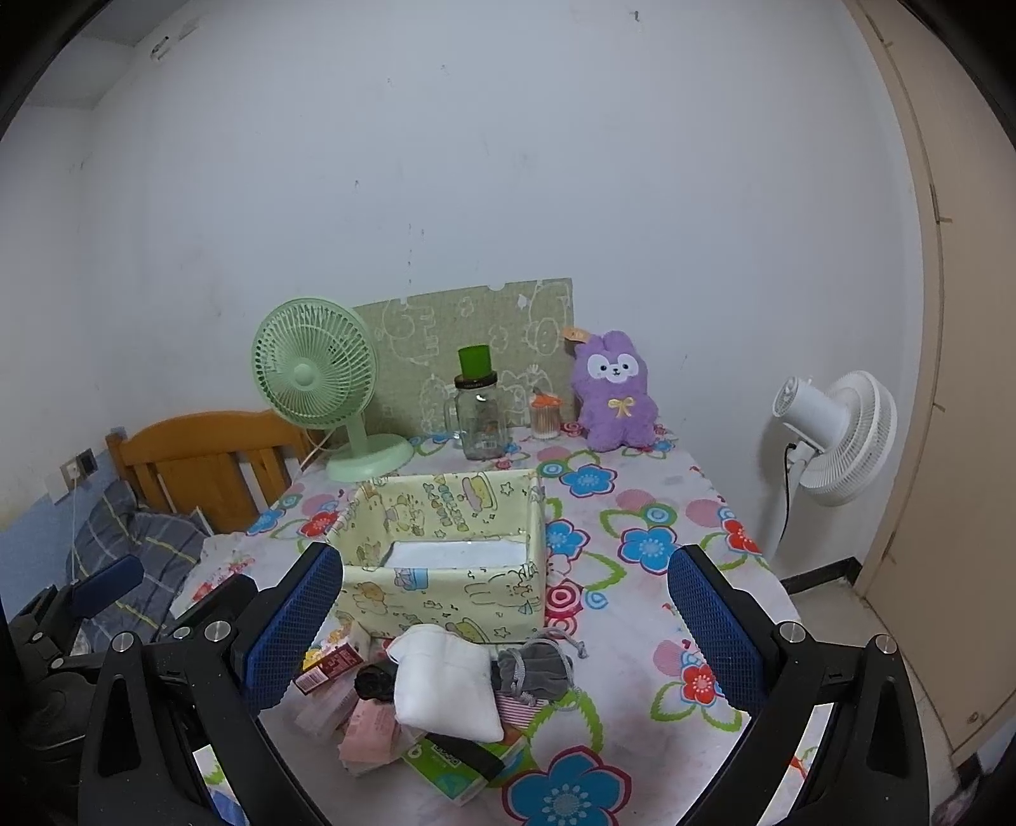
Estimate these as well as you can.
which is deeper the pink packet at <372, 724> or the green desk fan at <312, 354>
The green desk fan
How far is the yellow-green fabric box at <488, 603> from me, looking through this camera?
28.8 centimeters
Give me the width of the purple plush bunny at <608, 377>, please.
11.8 centimeters
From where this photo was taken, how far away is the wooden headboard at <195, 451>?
80.7 centimeters
